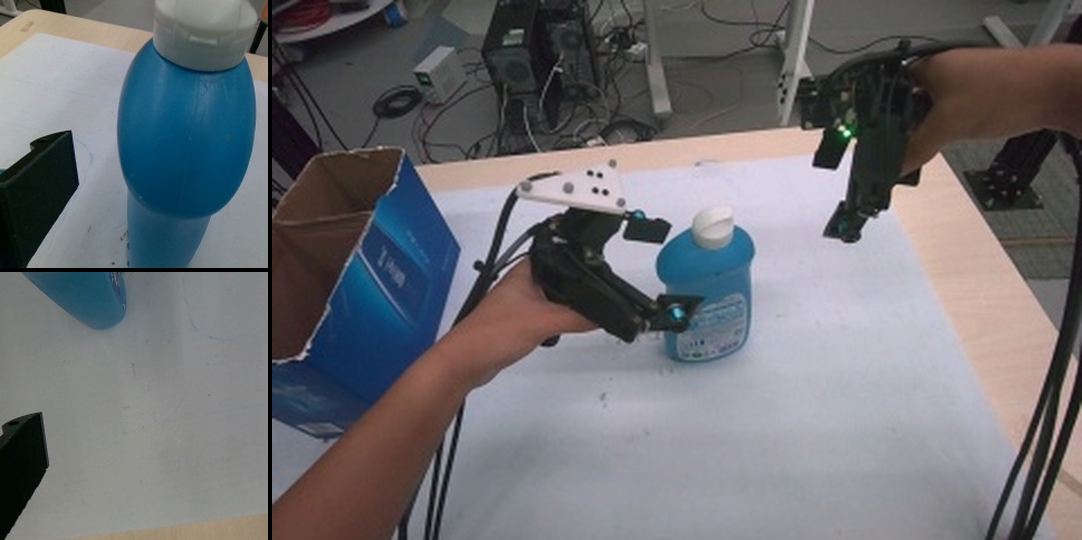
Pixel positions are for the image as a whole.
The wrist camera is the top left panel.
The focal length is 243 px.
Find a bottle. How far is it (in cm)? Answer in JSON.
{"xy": [187, 122], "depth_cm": 7.5}
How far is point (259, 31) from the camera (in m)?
1.38
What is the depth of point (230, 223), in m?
0.23
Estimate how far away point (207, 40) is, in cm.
6.9
